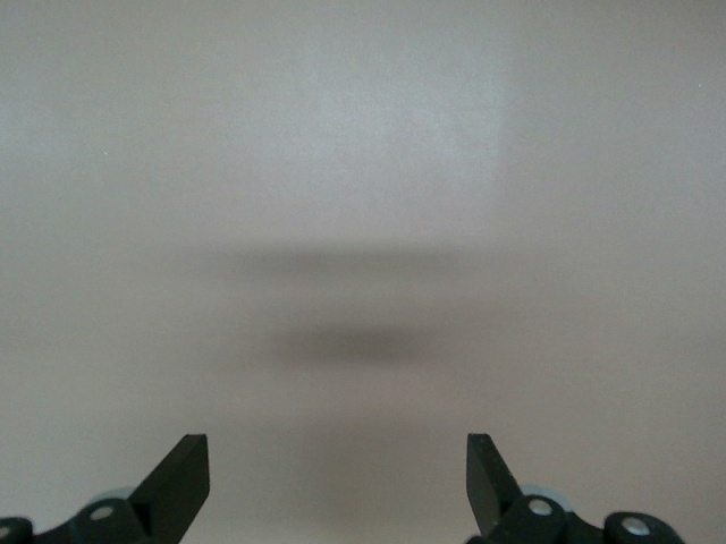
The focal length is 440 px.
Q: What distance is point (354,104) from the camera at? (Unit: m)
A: about 0.417 meters
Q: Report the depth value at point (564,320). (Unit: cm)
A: about 45.9 centimeters
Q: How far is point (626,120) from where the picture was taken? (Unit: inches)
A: about 16.5 inches
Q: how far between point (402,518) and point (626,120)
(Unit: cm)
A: about 48.7 centimeters
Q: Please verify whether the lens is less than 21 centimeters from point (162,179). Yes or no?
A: no
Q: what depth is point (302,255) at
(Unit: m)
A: about 0.447 meters
